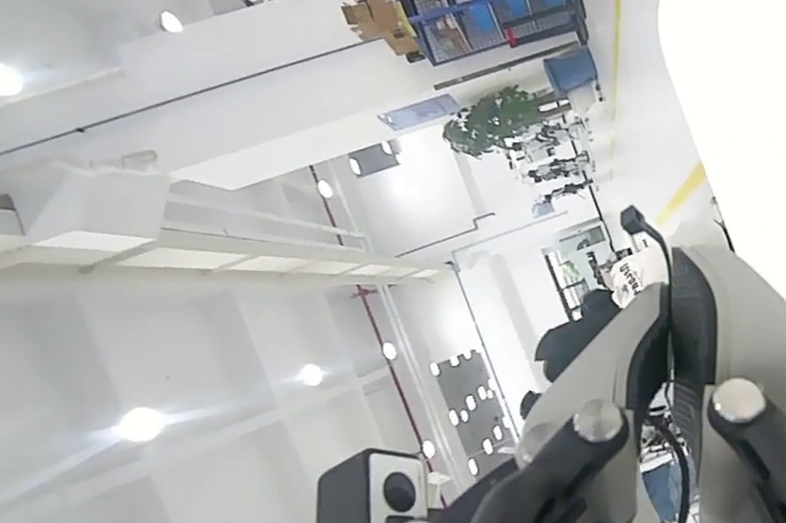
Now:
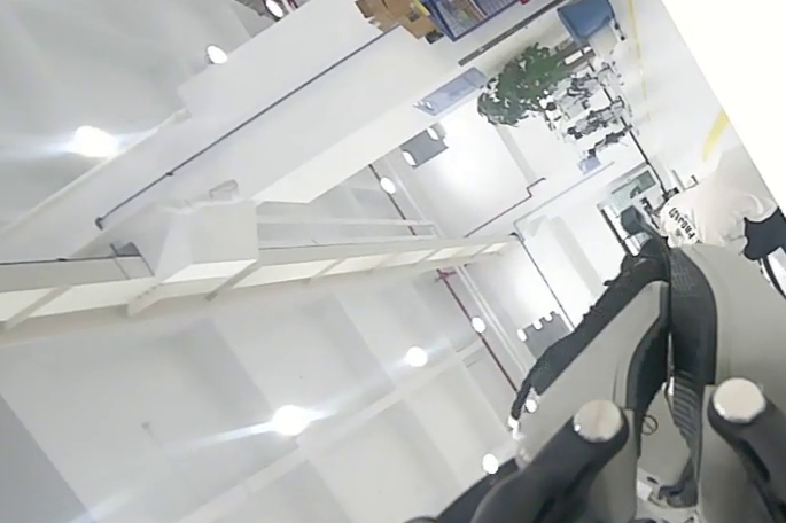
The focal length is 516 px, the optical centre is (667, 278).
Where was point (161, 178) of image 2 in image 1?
[66, 132]
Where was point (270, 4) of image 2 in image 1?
out of view
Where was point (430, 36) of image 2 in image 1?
[411, 55]
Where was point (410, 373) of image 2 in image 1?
[298, 392]
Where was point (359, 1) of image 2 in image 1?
[346, 7]
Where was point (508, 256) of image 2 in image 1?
[439, 284]
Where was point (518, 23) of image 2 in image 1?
[502, 63]
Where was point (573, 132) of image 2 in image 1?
[533, 175]
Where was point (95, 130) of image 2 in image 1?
[2, 67]
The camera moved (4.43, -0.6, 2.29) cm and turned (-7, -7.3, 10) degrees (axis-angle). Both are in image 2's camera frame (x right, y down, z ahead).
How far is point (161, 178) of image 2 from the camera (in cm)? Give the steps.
Match in image 1: (66, 132)
Lens distortion: small
Without the rotation = (66, 132) rotated by (7, 7.3, -10) degrees = (169, 178)
Shift in x = 169 - 161 = 8 px, too small to triangulate
Depth ≈ 434.6 cm
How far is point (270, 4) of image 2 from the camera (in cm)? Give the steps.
Match in image 1: out of view, so can't triangulate
Depth ≈ 580.9 cm
